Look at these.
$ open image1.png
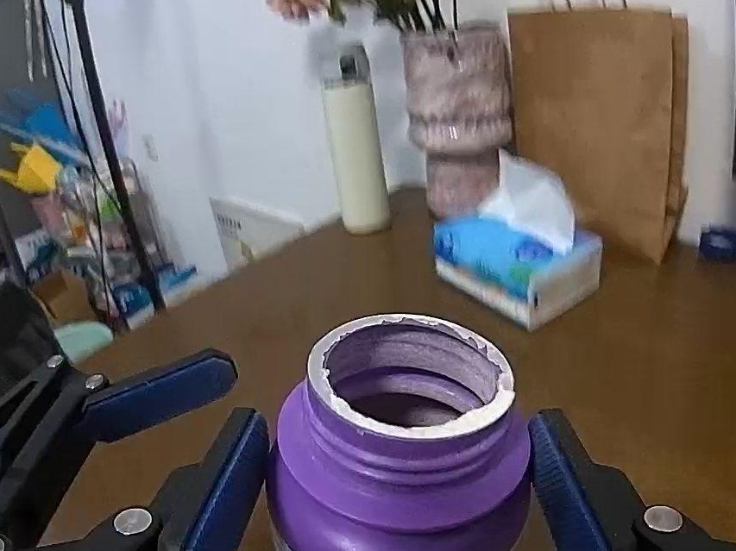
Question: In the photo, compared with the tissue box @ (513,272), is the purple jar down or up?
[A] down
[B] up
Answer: [A]

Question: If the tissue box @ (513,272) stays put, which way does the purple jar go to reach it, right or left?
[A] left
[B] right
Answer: [B]

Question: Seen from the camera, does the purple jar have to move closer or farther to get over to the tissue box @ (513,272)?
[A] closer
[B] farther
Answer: [B]

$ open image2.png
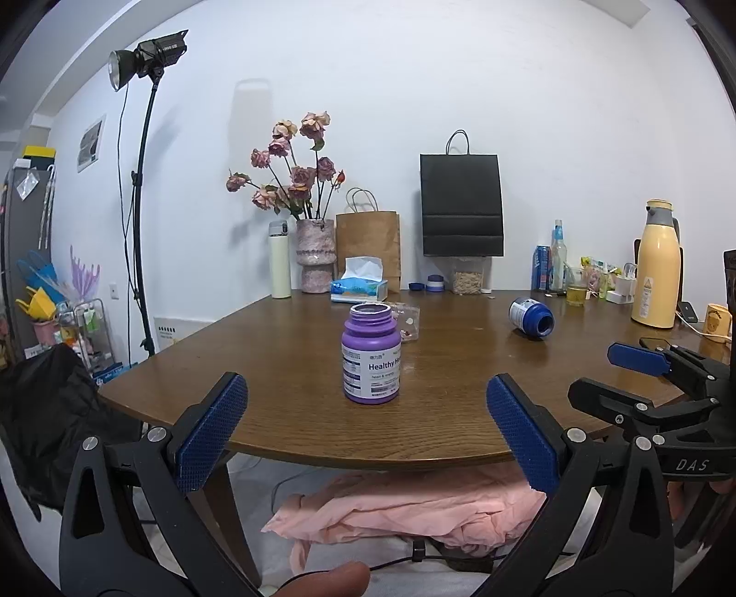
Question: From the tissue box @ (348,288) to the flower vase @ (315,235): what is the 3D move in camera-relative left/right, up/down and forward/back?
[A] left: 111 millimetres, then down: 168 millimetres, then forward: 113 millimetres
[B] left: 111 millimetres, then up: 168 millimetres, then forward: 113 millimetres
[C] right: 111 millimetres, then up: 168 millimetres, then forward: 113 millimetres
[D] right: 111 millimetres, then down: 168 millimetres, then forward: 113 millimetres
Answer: [B]

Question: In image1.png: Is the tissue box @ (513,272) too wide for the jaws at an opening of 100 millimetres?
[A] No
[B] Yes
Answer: [A]

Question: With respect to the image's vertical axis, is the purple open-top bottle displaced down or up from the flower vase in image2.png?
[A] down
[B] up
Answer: [A]

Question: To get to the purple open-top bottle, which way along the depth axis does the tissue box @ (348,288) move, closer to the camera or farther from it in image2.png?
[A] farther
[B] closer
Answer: [B]

